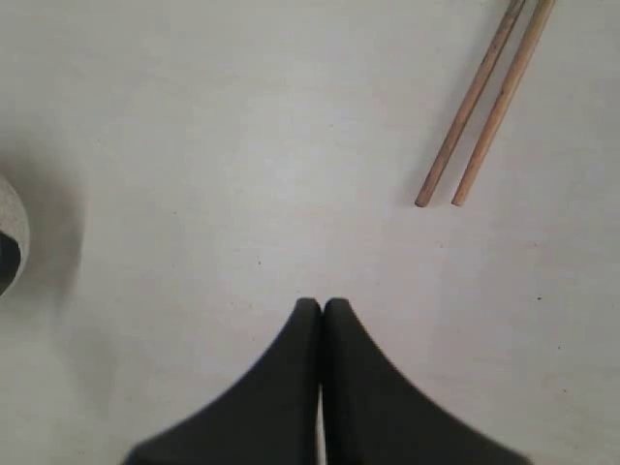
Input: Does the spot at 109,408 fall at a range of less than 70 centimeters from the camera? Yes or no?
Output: Yes.
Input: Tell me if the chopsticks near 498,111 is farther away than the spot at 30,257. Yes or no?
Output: No.
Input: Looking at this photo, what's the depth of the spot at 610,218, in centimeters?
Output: 24.9 centimeters.
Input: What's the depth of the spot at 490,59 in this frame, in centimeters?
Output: 25.3 centimeters.
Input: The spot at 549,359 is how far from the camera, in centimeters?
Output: 25.9 centimeters.
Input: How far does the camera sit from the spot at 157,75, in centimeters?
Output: 29.8 centimeters.
